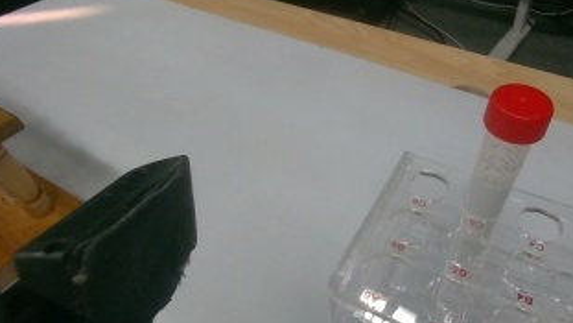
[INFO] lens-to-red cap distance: 0.131 meters
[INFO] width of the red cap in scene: 0.019 meters
